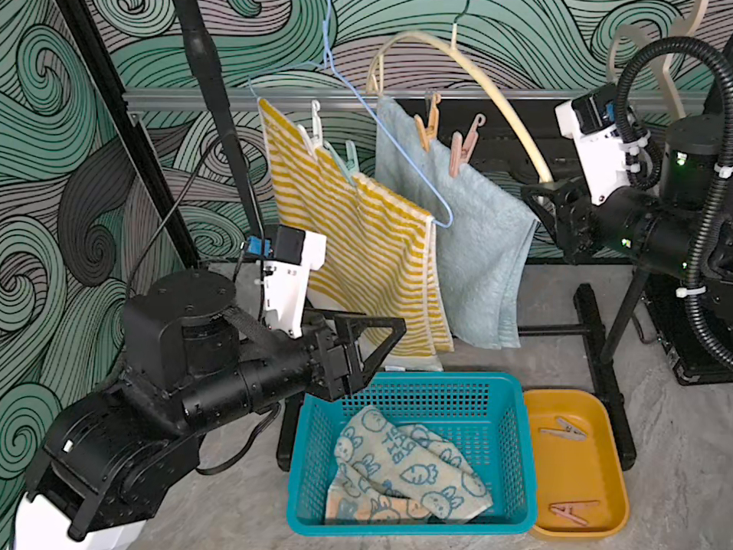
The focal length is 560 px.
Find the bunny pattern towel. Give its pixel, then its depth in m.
(387, 472), 0.880 m
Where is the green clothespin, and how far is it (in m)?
(351, 163), 0.670 m
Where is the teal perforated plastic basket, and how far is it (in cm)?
(483, 416), 97.0 cm
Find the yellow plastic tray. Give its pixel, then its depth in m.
(581, 483), 0.903 m
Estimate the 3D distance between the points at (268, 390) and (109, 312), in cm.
69.0
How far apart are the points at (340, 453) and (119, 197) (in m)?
0.61
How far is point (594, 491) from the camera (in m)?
0.89
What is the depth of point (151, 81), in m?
0.97
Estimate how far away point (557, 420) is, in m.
0.98
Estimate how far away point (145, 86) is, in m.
0.97
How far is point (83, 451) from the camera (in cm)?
35.5
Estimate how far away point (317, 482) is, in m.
0.87
